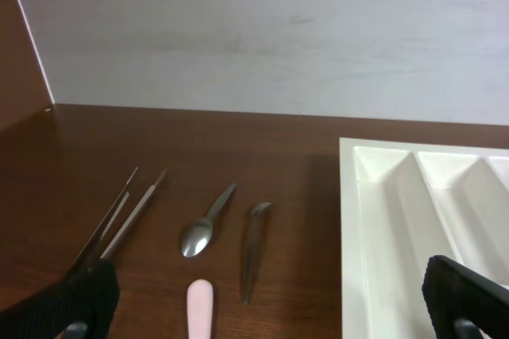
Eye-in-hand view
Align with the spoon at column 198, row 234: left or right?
left

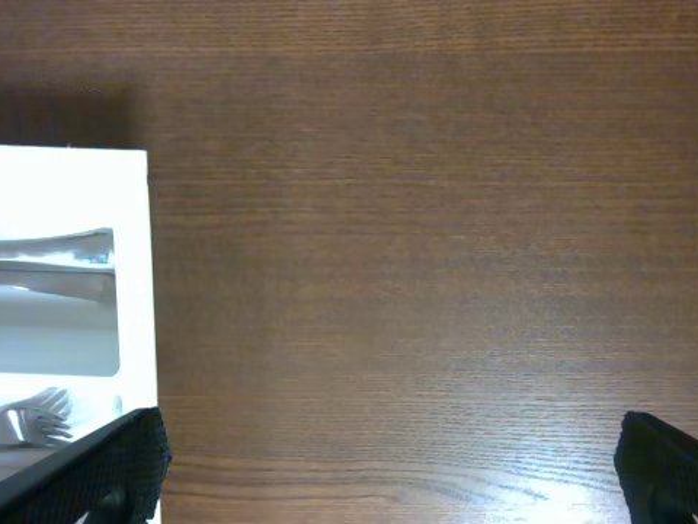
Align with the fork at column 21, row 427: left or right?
left

